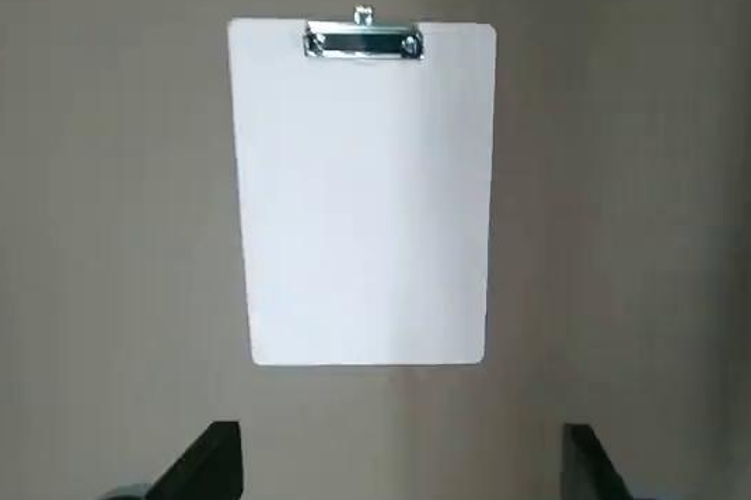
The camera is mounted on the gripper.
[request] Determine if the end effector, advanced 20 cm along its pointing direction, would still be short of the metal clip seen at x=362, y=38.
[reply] yes
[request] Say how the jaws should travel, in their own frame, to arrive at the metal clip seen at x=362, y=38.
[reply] left by 5.7 cm; up by 19.3 cm; forward by 32.2 cm
